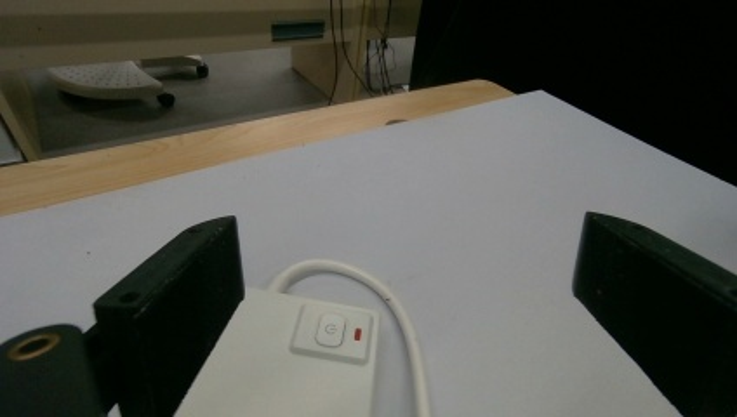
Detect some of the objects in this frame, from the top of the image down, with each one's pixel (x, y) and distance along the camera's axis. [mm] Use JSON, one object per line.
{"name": "white chair base", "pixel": [126, 79], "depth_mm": 1487}
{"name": "white power strip", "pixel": [280, 355], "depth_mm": 178}

